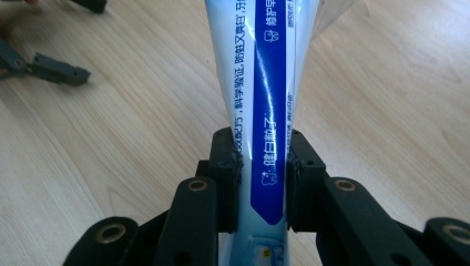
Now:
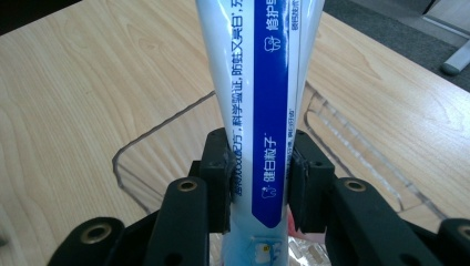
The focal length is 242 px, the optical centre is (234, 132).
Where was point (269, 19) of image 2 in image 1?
moved
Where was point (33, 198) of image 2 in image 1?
out of view
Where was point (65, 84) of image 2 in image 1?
out of view
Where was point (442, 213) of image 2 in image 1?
out of view
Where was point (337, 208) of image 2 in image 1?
on the gripper
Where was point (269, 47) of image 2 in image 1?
moved
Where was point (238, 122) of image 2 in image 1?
moved
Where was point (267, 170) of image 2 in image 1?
moved
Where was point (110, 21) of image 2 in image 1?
out of view
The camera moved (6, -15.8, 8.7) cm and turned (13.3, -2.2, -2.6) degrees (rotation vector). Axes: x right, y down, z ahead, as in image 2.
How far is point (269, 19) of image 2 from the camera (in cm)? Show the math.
Match in image 1: it moved, so can't triangulate
Depth ≈ 7.0 cm
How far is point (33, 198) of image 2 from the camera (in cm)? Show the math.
Match in image 1: out of view, so can't triangulate
Depth ≈ 20.7 cm
